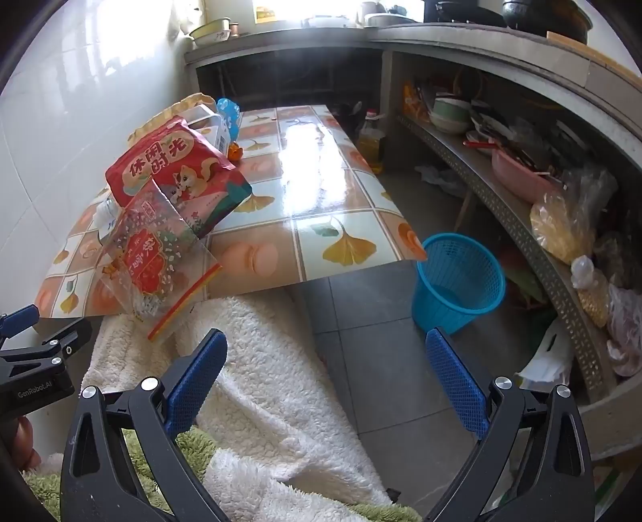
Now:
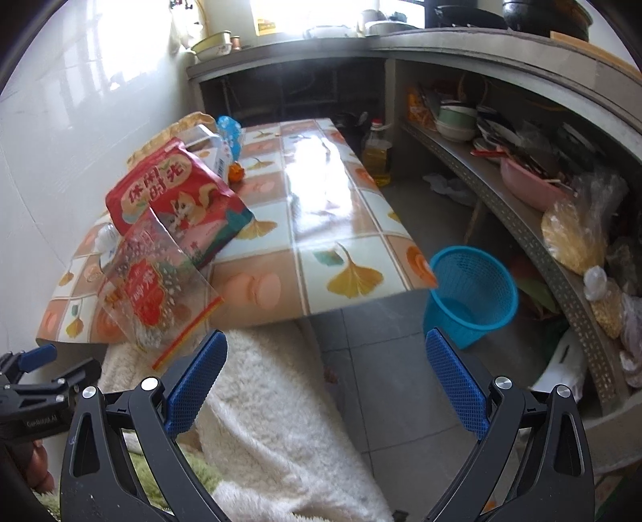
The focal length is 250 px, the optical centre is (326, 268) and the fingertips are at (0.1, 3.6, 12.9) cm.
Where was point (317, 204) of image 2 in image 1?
[313, 183]
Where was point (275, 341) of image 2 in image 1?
[271, 308]
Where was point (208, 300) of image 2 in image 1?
[207, 267]
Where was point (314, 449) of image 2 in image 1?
[310, 413]
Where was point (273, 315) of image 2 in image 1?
[270, 282]
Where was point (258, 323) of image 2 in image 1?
[255, 290]
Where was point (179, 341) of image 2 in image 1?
[176, 308]
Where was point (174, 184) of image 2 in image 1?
[176, 158]
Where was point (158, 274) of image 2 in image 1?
[158, 241]
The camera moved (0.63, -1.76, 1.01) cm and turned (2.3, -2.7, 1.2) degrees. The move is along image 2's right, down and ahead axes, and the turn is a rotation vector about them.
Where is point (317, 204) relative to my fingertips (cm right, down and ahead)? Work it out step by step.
Match in image 1: (313, 183)
Lens distortion: too large to triangulate
Depth by eye ≈ 27.6 cm
Right of the camera = (x − centre x) × depth ÷ focal length = (317 − 326) × 27.6 ÷ 250 = -1.0 cm
Down from the camera = (y − centre y) × depth ÷ focal length = (204 − 268) × 27.6 ÷ 250 = -7.1 cm
Offset = (right, down, depth) − fingertips = (-1.0, -7.1, 27.6) − (0.1, 3.6, 12.9) = (-1.1, -10.7, 14.7) cm
If I closed now, would that point be between the fingertips? no
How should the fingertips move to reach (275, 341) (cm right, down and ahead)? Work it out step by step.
Match in image 1: (271, 308)
Lens distortion: too large to triangulate
Depth by eye ≈ 19.8 cm
Right of the camera ≈ -4.3 cm
Down from the camera ≈ 6.1 cm
Offset = (right, down, depth) − fingertips = (-4.3, 6.1, 19.8) − (0.1, 3.6, 12.9) = (-4.4, 2.5, 6.9) cm
If I closed now, would that point be between the fingertips? no
